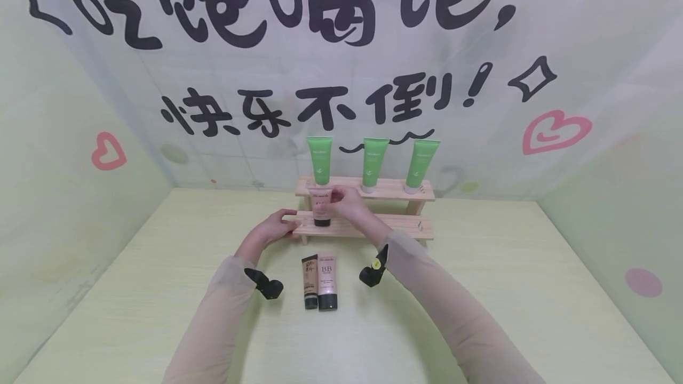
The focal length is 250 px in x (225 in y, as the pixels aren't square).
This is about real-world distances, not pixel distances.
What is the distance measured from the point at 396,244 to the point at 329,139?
0.769 ft

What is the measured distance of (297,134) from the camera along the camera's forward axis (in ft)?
1.695

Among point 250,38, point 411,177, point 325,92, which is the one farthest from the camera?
point 411,177

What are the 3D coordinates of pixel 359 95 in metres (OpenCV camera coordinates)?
(0.029, -0.187, 0.440)

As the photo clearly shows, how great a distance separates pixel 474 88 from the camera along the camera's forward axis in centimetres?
44.1

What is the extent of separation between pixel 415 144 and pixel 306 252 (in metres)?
0.333

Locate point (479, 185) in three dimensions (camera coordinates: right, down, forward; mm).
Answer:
(337, -16, 613)

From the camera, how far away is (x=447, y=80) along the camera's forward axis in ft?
1.416

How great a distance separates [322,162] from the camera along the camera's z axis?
475 mm

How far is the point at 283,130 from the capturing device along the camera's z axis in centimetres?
51.0

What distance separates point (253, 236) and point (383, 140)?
0.296m

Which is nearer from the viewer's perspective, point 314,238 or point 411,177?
point 411,177

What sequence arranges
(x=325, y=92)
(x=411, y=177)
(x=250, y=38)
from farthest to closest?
(x=411, y=177) → (x=325, y=92) → (x=250, y=38)

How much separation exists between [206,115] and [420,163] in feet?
1.413

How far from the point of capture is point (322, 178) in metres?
0.500

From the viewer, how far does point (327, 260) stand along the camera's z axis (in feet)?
1.654

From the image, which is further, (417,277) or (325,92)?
(325,92)

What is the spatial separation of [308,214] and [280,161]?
0.508 ft

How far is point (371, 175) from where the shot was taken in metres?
0.485

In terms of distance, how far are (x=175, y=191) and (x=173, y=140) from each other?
187mm

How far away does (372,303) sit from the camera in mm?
455

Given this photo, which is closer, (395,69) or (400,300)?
(395,69)

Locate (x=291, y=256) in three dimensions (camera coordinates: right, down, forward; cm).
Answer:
(-10.8, 15.6, 52.9)
